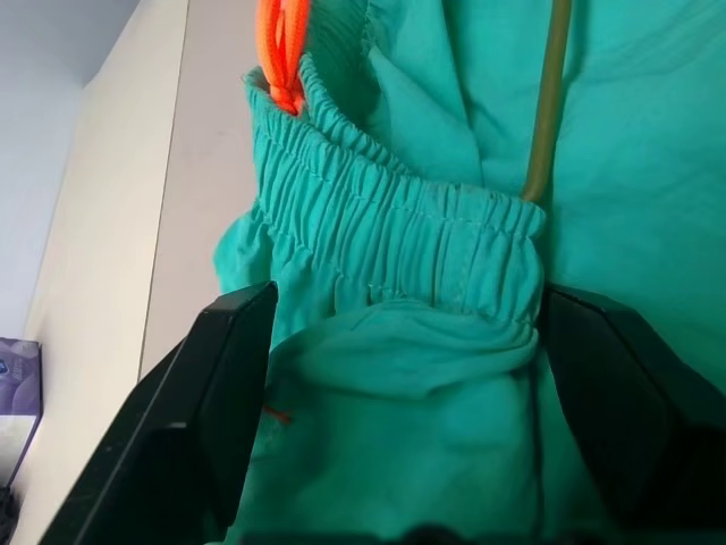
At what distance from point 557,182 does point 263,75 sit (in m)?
0.086

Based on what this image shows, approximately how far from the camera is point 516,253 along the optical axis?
0.290 ft

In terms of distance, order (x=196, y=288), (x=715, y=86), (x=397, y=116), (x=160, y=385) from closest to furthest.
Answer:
(x=160, y=385) → (x=715, y=86) → (x=397, y=116) → (x=196, y=288)

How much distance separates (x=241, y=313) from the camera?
0.079 meters

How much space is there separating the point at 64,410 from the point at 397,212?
1.195 feet

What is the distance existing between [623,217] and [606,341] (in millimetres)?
31

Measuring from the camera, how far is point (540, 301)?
89 millimetres

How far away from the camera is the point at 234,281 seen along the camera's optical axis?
0.374 feet

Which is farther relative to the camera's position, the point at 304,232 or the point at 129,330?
the point at 129,330

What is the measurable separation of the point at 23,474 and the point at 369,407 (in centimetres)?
44.2

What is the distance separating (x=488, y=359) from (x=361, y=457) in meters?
0.032

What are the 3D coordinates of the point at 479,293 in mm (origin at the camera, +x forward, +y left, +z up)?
(88, -23, -4)

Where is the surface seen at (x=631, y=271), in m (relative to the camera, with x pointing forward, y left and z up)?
(0.087, -0.053, 0.001)

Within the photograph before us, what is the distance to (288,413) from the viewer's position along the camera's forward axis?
0.095 m

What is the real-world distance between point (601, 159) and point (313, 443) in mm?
86

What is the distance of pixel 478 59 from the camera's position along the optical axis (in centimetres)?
12.2

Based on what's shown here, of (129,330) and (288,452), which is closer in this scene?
(288,452)

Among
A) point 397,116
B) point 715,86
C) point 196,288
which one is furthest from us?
point 196,288

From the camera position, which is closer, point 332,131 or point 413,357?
point 413,357

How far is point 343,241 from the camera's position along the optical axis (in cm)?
10.4

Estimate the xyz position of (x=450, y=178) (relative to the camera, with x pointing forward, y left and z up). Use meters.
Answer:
(0.111, -0.022, 0.024)

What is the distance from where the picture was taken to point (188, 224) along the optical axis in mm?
259

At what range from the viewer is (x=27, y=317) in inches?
22.32
